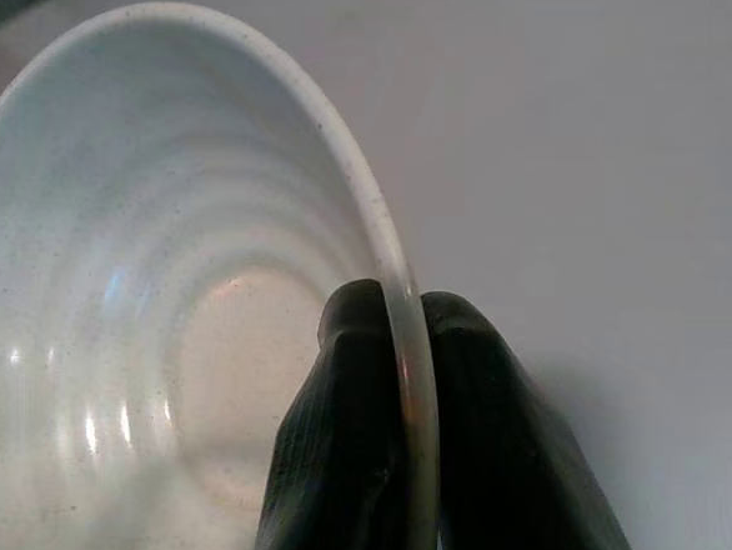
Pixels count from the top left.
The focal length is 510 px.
**Compute the depth of the spot at pixel 271,199 in camera coordinates. Give it in millimetres. A rough figure will do.**
130mm

**Depth check: which is nearer the camera, the spot at pixel 207,326 or the spot at pixel 247,74?**
the spot at pixel 247,74

**Okay, the spot at pixel 401,469 versus the spot at pixel 245,153: which one's closer to the camera?**
the spot at pixel 401,469

**Along the viewing direction, how far away is the spot at pixel 366,221 in millimetres? A rough figure will do.**
70mm

**What depth does the camera see the spot at pixel 54,466 at in millimetres? A rough figure will do.**
155mm

